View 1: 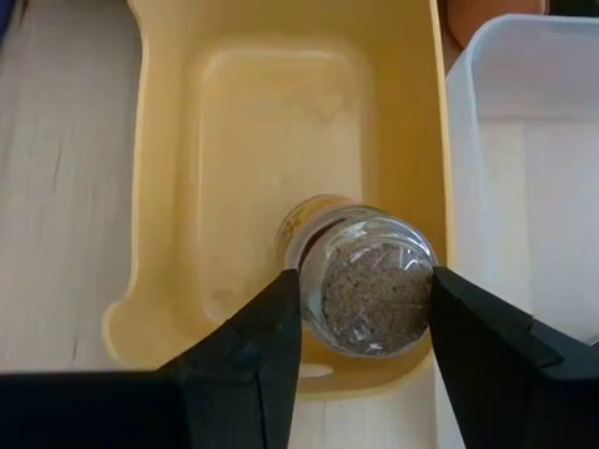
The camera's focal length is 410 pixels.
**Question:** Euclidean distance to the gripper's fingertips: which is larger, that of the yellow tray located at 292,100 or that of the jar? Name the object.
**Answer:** the yellow tray

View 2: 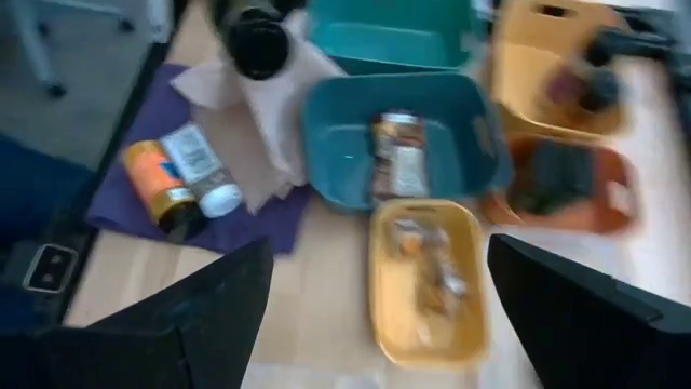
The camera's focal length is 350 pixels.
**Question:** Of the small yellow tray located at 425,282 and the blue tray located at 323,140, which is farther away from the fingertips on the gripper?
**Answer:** the blue tray

